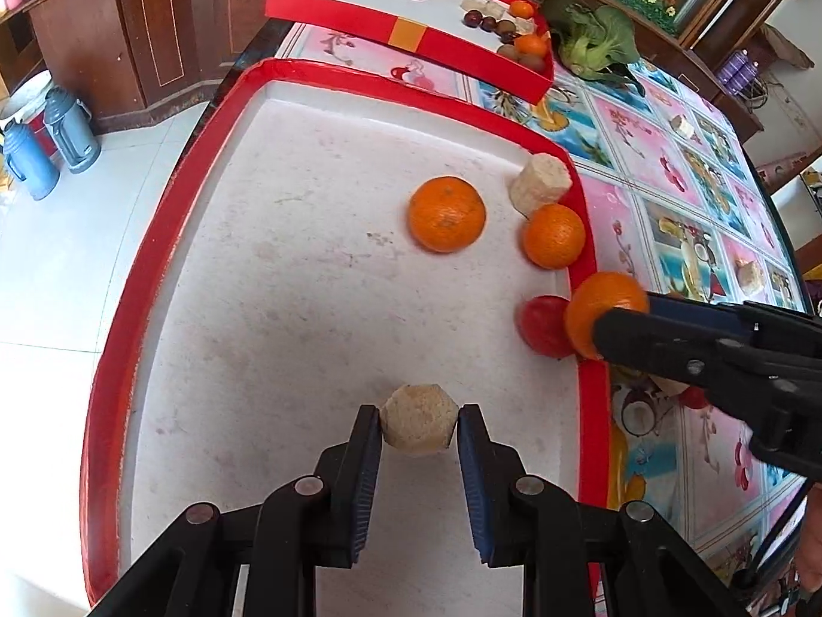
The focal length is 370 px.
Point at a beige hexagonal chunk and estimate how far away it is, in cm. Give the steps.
Pixel: (419, 419)
Opposite edges: (380, 419), (457, 419)
Size in pixels = 457 - 380 = 77 px
Physical size: about 2.5 cm
Distance from the camera = focal length * physical size / size in pixels = 370 * 2.5 / 77 = 12.0 cm
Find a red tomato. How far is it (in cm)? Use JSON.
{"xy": [541, 326], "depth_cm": 16.3}
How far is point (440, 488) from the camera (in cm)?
14.4
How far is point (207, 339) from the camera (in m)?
0.135
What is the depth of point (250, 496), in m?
0.120
